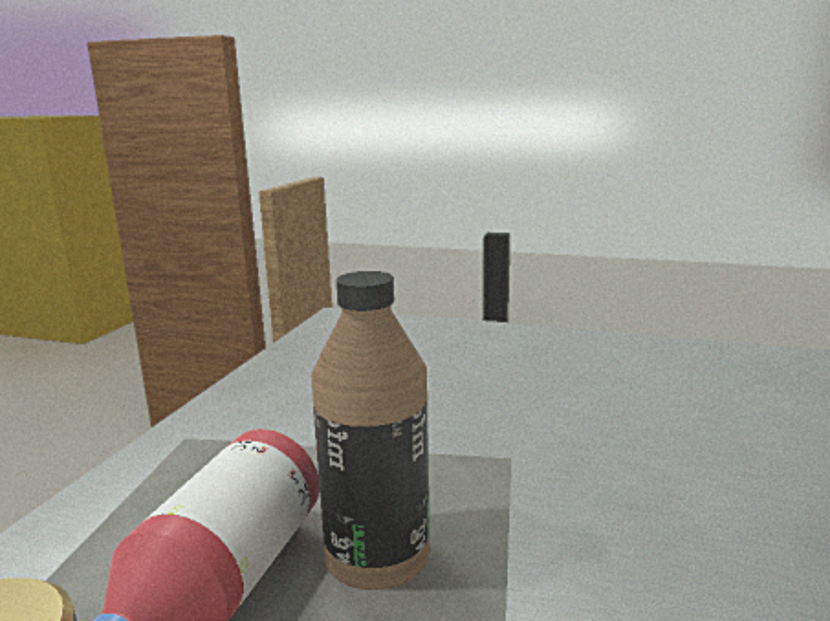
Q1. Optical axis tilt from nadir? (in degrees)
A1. 72

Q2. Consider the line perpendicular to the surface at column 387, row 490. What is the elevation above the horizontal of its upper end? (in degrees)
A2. 0

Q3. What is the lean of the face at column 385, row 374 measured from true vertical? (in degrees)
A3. 29

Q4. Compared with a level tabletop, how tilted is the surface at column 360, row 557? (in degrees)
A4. 90

